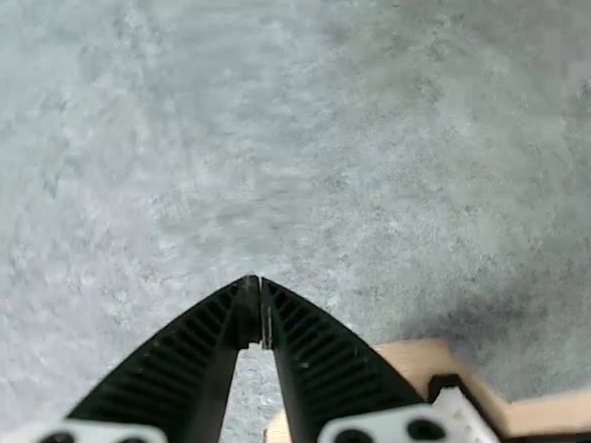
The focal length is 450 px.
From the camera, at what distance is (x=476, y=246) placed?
24.0 cm

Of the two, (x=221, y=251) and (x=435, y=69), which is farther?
(x=221, y=251)

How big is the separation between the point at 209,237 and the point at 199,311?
0.13 metres

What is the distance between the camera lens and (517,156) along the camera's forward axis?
223 millimetres

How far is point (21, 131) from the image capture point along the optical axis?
0.724 feet

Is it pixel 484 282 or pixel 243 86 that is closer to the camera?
pixel 243 86

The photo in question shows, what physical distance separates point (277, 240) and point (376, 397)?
0.516ft

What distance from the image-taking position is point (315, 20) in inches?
7.96

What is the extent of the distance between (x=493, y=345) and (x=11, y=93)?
284 mm

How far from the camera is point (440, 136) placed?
0.723ft

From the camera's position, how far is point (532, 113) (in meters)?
0.22

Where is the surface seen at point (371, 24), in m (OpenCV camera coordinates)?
(0.034, -0.088, 0.203)

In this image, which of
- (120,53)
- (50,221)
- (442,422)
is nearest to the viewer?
(442,422)

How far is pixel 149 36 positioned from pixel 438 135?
0.14 metres

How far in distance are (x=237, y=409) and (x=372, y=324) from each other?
0.10 metres

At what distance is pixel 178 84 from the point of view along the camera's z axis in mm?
212

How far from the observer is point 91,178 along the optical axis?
229mm

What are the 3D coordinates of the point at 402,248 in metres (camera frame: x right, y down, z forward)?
(0.056, 0.014, 0.241)

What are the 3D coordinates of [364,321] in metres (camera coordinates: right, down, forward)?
(0.038, 0.056, 0.255)

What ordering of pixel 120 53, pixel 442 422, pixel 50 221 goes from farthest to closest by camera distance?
pixel 50 221 → pixel 120 53 → pixel 442 422

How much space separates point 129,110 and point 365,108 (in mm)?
114

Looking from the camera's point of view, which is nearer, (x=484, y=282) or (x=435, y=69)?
(x=435, y=69)

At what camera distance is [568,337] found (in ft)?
0.84
